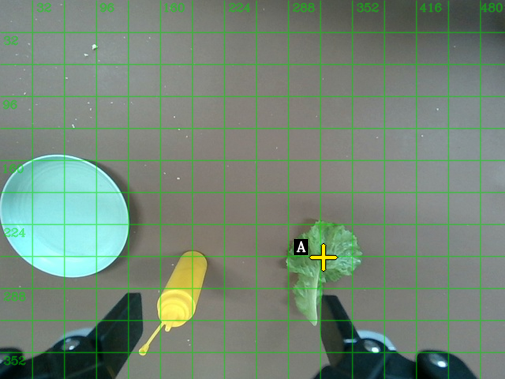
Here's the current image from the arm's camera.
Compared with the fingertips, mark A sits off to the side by 5 inches right.
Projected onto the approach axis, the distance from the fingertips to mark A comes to 13 inches.
